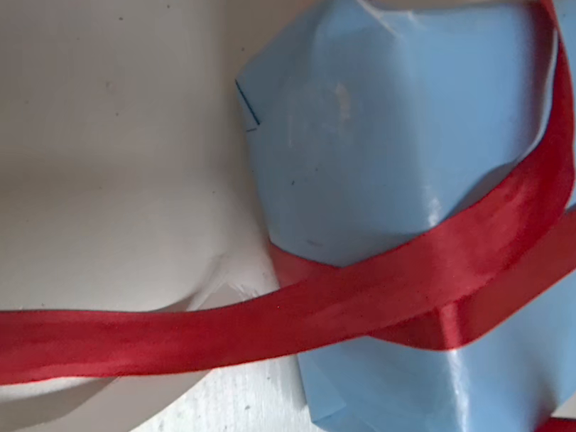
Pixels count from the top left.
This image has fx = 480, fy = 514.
Input: The glossy red satin ribbon at [440, 276] is how far from the camera?
Output: ~12.6 cm
Input: Distance from the light-blue paper-wrapped box at [447, 158] to the glossy red satin ribbon at [440, 276]?
Output: ~2.9 cm
Input: For this image, determine the depth of the light-blue paper-wrapped box at [447, 158].
Output: ~12.3 cm
Input: Is pixel [184, 213] further away from the camera than pixel [346, 186]? Answer yes or no.
Output: yes
